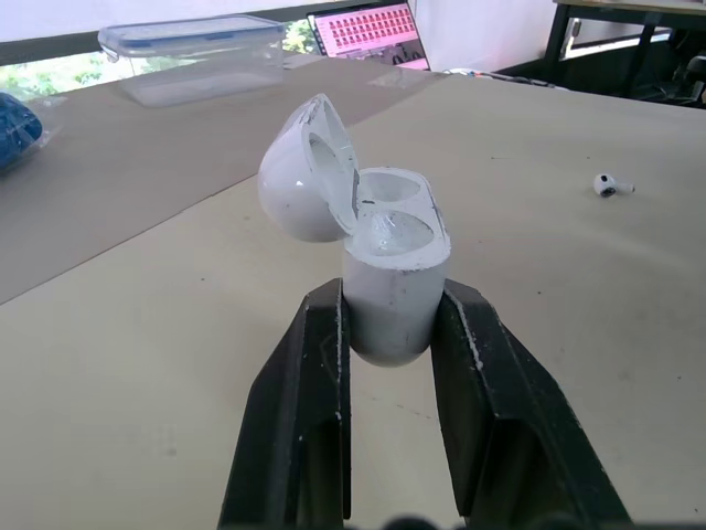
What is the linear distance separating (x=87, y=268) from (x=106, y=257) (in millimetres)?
12

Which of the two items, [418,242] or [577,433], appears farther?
[418,242]

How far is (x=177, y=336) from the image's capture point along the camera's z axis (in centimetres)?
20.3

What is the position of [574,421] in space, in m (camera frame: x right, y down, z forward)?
(0.031, 0.022, 0.062)

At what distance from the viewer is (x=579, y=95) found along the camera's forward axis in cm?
54.1

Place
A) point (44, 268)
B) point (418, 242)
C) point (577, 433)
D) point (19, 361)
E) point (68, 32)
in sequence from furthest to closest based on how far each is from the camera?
1. point (68, 32)
2. point (44, 268)
3. point (19, 361)
4. point (418, 242)
5. point (577, 433)

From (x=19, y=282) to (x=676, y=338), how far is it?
1.099 ft

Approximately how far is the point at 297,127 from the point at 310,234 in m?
0.018

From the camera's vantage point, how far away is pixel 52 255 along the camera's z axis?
0.830 feet

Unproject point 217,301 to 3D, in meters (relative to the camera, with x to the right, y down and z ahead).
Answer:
(-0.070, 0.018, 0.223)

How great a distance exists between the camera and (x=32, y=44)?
650 mm

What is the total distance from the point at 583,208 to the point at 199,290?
25.9 cm

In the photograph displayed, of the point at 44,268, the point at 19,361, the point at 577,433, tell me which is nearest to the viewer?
the point at 577,433

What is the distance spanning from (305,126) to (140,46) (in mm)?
490

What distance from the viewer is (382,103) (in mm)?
509

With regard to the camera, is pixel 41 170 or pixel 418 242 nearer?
pixel 418 242

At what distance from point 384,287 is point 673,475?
0.146 meters

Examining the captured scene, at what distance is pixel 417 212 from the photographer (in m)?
0.090

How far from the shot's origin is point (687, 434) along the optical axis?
163 millimetres

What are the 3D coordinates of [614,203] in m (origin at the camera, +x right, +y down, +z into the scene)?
(0.186, -0.046, 0.308)

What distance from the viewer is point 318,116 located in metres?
0.083

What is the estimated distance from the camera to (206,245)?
10.44 inches
